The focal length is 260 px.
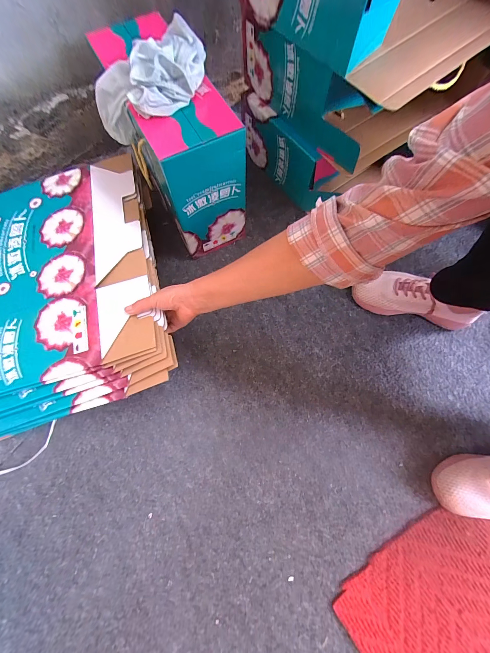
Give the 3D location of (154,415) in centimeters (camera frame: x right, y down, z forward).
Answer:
(-17.8, 17.5, 51.5)

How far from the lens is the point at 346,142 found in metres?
0.474

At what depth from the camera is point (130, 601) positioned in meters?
0.428

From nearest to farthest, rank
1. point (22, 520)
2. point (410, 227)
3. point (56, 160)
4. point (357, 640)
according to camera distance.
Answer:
point (410, 227) → point (357, 640) → point (22, 520) → point (56, 160)

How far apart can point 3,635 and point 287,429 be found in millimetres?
560

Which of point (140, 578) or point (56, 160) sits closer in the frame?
point (140, 578)

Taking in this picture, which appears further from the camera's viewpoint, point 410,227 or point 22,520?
point 22,520

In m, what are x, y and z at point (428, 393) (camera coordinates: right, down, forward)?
(0.362, 0.133, 0.519)

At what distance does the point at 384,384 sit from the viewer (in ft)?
1.724

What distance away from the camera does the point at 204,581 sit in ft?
1.437

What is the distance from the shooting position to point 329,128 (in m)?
0.493

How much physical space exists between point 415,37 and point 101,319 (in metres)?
0.690

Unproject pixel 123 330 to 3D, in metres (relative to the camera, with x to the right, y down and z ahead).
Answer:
(-0.205, 0.007, 0.443)

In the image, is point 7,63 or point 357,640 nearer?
point 357,640

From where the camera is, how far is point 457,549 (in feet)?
1.454

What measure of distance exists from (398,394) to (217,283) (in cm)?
41.9

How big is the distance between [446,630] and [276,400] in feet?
1.408

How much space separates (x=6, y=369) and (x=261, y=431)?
460mm

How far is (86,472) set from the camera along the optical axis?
1.596ft

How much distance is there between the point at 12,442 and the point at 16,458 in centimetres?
3.1

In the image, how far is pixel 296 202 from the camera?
659 mm

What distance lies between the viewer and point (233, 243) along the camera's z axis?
64.2cm

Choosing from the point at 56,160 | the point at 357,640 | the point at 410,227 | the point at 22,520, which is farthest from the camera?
the point at 56,160
